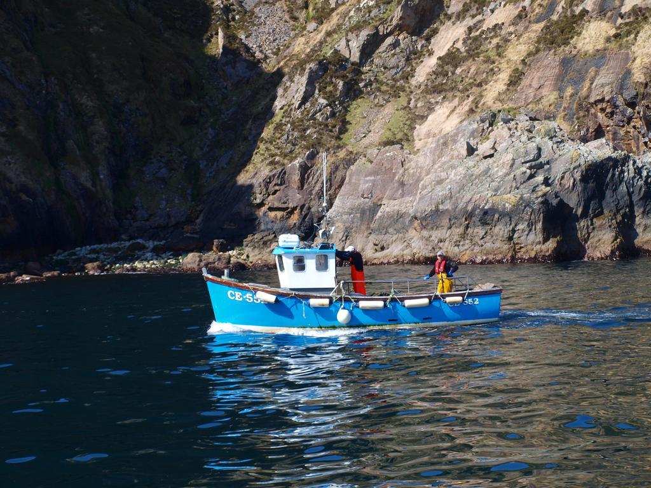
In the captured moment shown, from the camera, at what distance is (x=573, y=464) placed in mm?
9547

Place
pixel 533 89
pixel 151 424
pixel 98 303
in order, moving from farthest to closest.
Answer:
pixel 533 89 > pixel 98 303 > pixel 151 424

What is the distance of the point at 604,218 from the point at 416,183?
1666cm

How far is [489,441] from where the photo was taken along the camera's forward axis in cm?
1065

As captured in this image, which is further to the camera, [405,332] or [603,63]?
[603,63]

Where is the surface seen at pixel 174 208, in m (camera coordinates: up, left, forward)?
(4.20, 17.96, 73.25)

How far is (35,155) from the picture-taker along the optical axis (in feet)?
211

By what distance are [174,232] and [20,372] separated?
52.5m

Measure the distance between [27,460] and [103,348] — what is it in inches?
432

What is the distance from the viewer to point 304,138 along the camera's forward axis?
7088cm

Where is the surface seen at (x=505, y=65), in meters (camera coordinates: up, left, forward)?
(18.73, -18.93, 64.69)

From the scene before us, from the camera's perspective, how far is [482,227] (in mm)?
48938

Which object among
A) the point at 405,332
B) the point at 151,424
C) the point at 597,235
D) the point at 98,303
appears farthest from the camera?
the point at 597,235

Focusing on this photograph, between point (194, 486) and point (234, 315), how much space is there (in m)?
14.4

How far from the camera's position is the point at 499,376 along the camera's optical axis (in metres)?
15.1

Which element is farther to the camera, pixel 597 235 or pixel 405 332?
pixel 597 235

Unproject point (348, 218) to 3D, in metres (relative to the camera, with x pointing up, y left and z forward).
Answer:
(2.42, -2.24, 59.34)

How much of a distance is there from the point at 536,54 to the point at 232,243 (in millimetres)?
36696

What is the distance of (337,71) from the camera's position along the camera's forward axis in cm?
7656

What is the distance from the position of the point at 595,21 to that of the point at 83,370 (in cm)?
5959

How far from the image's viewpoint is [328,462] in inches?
400

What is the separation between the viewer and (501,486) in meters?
8.90
